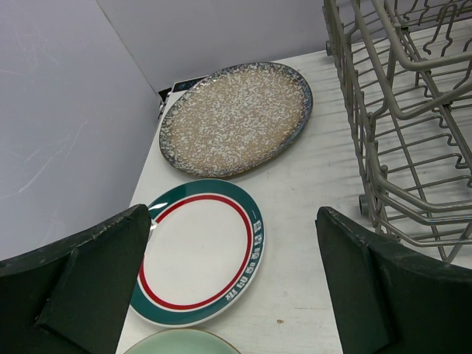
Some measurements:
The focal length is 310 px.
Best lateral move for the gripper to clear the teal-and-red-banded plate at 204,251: right.
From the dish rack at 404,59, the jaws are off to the left as seen in the photo.
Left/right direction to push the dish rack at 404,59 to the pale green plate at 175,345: left.
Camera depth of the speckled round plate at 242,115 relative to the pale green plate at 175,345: farther.
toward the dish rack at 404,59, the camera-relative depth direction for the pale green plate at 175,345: closer
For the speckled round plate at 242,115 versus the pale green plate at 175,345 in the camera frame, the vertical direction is up.
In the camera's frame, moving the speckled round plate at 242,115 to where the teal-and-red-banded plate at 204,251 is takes 0.05 metres left, 0.20 metres down and 0.14 metres back.
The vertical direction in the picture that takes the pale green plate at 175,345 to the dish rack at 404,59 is up.
